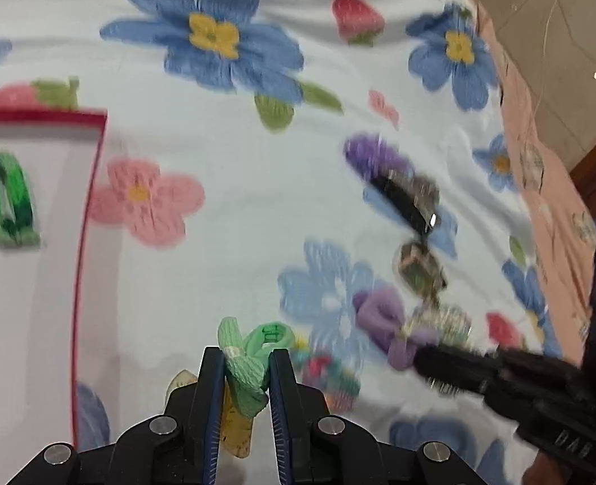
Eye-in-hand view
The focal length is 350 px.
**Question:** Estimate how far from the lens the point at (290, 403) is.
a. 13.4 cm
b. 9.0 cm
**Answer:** b

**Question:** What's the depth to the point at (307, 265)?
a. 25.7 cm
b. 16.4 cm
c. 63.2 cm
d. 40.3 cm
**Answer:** a

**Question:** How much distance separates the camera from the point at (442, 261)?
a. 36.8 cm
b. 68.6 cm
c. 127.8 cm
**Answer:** a

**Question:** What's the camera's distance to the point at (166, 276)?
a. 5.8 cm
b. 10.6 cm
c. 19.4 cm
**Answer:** c

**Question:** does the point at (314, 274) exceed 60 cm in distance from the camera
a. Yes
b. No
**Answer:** b

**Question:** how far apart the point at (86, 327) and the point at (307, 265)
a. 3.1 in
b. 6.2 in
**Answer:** b

